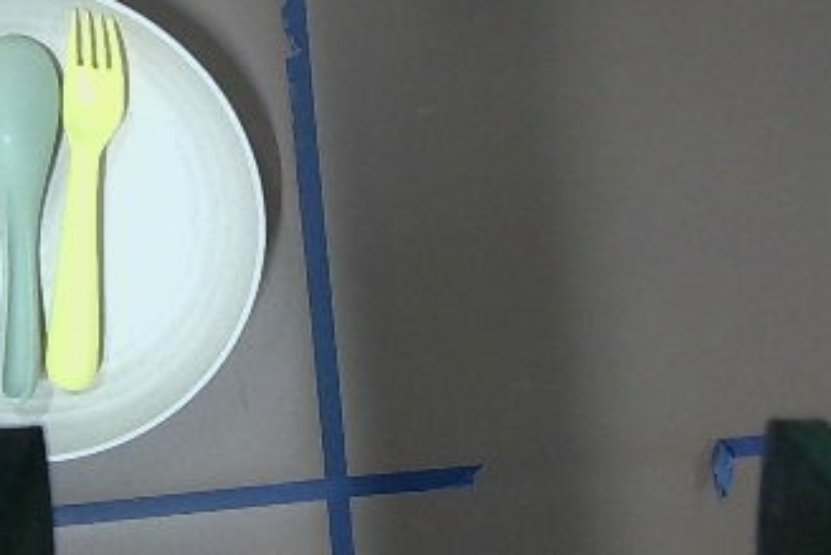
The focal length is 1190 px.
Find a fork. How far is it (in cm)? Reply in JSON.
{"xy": [97, 67], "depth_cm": 48.3}
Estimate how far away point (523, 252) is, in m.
0.510
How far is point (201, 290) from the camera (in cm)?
50.6
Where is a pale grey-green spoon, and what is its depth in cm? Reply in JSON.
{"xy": [11, 82], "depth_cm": 47.9}
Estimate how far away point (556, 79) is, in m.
0.496
